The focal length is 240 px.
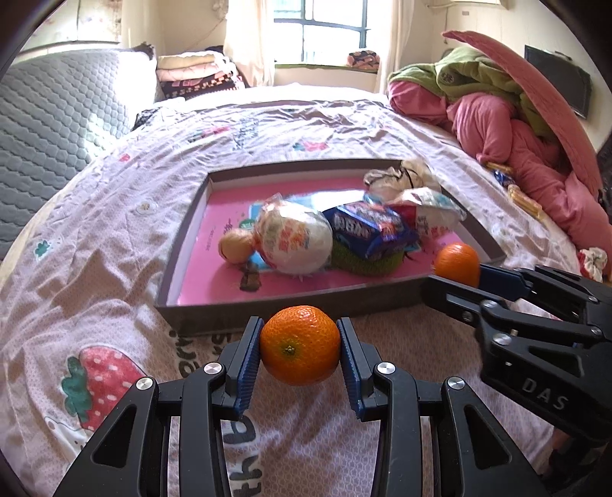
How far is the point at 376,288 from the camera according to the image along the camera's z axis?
0.15 metres

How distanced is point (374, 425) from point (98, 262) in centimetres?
30.0

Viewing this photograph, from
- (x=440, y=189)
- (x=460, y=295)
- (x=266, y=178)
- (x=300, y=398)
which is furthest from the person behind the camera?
(x=266, y=178)

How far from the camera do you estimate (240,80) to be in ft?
4.96

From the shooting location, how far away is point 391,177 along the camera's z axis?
0.25 m

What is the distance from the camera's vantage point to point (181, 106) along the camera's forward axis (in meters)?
1.00

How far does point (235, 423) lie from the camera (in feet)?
0.39

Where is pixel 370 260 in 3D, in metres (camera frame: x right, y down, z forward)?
(0.051, -0.001, 0.172)

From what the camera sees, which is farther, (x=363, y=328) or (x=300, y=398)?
(x=363, y=328)

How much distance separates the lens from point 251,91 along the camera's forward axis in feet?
3.70

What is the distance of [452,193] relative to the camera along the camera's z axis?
30.9 cm

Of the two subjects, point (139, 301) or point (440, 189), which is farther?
point (440, 189)

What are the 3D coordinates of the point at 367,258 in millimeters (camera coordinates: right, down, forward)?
(48, -3, 168)

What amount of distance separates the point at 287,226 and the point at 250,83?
8.287 feet

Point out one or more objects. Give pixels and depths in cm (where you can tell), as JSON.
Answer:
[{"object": "window", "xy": [325, 30]}, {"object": "orange mandarin", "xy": [300, 344], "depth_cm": 9.6}, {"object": "shallow grey box", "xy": [267, 306], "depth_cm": 14.4}]

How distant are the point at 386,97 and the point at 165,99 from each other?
5.006ft

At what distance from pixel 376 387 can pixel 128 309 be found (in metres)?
0.22

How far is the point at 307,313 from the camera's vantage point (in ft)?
0.35
